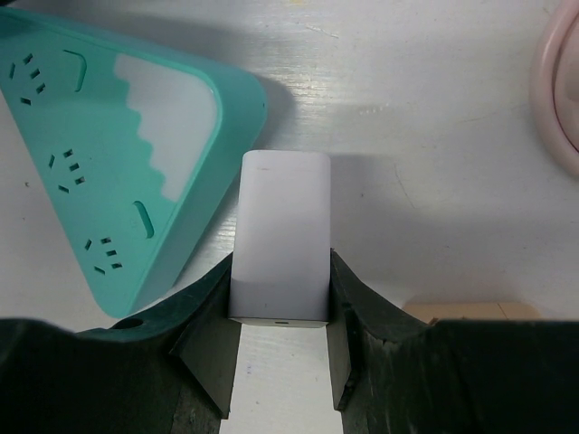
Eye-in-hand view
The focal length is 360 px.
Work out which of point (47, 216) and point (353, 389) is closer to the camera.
point (353, 389)

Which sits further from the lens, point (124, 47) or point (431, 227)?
point (431, 227)

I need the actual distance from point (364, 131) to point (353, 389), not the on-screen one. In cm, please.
11.7 cm

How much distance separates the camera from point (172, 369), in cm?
6.5 cm

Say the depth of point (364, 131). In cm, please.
15.7 cm

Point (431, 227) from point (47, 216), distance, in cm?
21.6 cm

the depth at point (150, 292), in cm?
17.2 cm

